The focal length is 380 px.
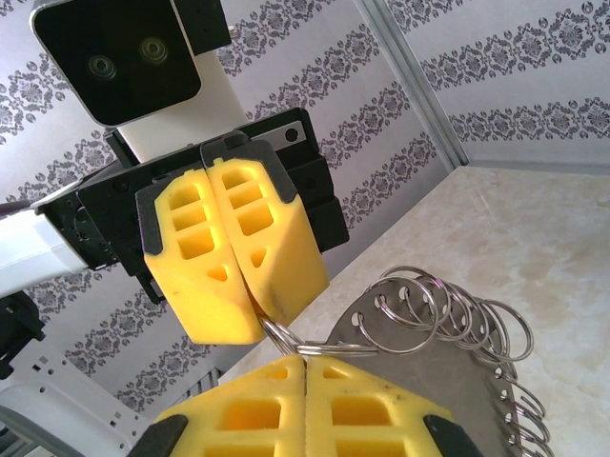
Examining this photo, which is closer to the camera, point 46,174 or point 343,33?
point 46,174

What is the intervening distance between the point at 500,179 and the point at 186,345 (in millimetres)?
713

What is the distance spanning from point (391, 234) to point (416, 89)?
1.061ft

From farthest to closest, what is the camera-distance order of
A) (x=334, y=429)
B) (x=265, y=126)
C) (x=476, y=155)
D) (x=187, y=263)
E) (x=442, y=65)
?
1. (x=476, y=155)
2. (x=442, y=65)
3. (x=265, y=126)
4. (x=187, y=263)
5. (x=334, y=429)

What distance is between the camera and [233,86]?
2.331 ft

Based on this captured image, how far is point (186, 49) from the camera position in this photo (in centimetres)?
13.6

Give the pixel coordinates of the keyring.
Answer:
(448,325)

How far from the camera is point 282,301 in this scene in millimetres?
103

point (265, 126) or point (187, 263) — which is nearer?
point (187, 263)

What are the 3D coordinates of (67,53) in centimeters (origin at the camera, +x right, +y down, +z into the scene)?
(-7.7, -5.8, 11.9)

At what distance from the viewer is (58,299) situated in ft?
2.264

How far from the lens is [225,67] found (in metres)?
0.699

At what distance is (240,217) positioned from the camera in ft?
0.379

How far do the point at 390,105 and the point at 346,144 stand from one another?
0.133 metres

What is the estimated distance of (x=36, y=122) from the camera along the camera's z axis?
622 millimetres

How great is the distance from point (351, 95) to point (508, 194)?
0.367 meters

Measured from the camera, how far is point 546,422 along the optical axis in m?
0.357

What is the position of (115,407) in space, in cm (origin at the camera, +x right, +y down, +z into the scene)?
(-22.7, 21.1, 44.6)
